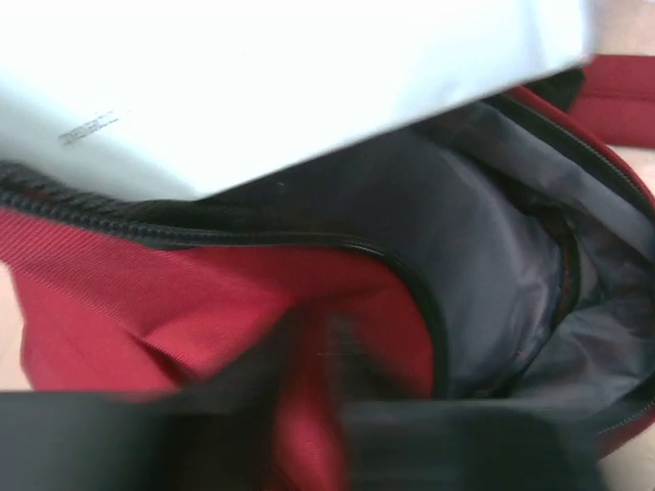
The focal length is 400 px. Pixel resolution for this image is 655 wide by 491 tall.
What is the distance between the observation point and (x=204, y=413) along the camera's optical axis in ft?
0.174

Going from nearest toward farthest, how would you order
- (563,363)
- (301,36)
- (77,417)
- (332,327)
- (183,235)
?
1. (77,417)
2. (301,36)
3. (183,235)
4. (332,327)
5. (563,363)

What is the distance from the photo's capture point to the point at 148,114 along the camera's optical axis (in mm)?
84

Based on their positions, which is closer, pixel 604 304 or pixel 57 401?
pixel 57 401

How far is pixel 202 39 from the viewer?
7.6 cm

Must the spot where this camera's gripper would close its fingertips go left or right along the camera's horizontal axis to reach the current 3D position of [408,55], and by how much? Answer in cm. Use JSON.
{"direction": "right", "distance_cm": 2.2}

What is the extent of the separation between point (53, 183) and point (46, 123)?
1.4cm

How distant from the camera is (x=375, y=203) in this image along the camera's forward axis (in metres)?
0.203

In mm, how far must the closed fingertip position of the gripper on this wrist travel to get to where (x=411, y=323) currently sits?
40

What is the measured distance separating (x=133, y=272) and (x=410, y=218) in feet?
0.444

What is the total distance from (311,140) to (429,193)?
138mm

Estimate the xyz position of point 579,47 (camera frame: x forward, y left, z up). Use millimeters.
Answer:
(67, -42, 34)

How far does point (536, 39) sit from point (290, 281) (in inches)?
3.56

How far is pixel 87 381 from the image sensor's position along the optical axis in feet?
0.583

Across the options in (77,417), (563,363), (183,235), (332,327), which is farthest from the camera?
(563,363)

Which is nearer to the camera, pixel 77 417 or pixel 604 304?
pixel 77 417

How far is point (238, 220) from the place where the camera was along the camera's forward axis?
11.3 cm

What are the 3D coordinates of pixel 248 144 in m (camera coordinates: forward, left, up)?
(0.084, 0.018, 0.022)

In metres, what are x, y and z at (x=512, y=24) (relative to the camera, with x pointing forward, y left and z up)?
(0.067, -0.030, 0.038)

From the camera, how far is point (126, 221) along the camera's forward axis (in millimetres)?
96

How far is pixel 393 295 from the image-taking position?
0.497 ft

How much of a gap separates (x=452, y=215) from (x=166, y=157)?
0.512 ft

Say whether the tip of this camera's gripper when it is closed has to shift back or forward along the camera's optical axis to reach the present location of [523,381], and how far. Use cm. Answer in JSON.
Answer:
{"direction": "forward", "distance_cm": 4.1}

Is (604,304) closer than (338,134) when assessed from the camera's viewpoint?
No

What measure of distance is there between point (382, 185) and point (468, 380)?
0.119 metres

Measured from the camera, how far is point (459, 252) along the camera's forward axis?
0.210 metres

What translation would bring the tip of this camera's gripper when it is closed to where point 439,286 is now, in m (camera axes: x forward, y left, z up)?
(0.063, -0.064, 0.004)
